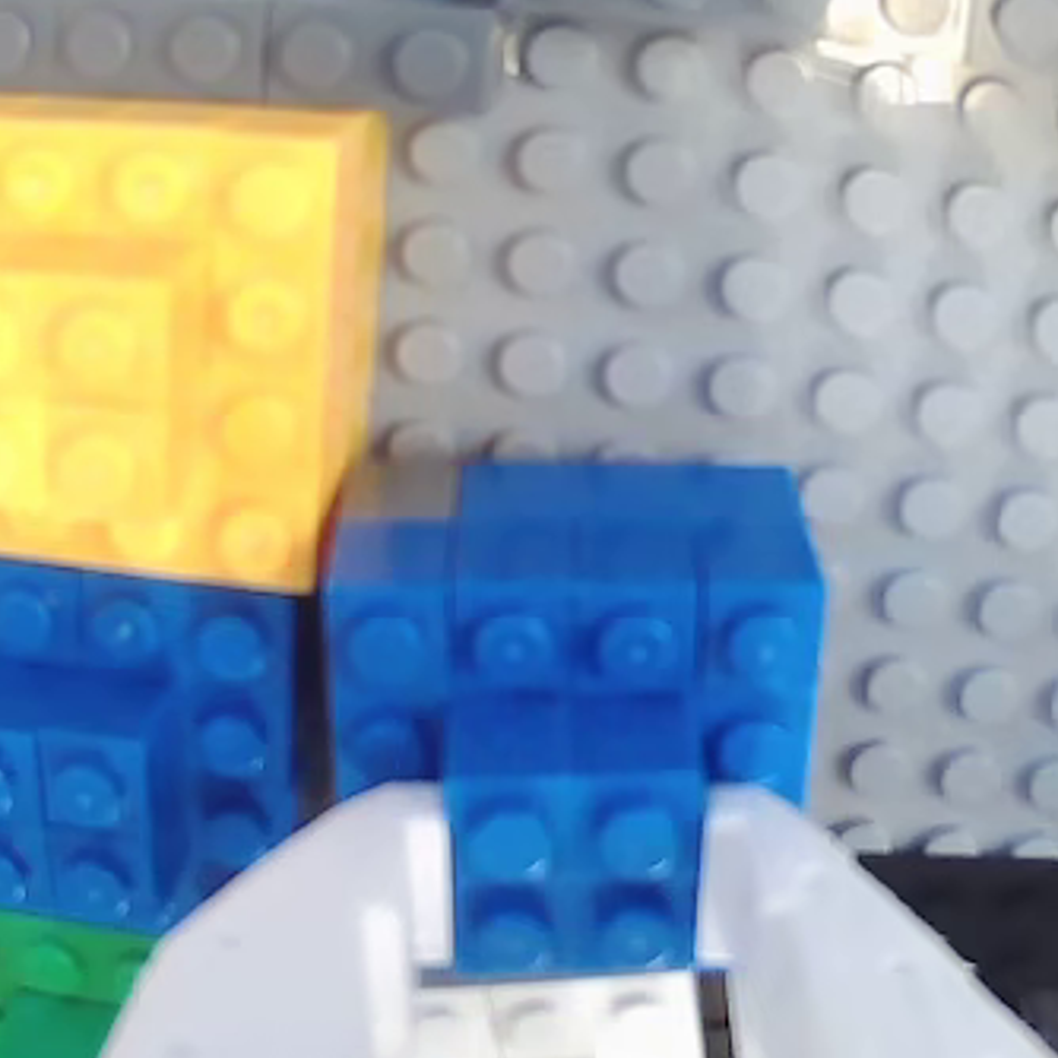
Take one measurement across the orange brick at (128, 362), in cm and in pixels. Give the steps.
Physical size ≈ 3.3 cm
Edges: (119, 570), (141, 101)
Size in pixels = √((141 - 119)² + (570 - 101)²) = 470 px
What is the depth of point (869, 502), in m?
0.137
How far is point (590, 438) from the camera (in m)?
0.138
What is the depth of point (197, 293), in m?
0.112
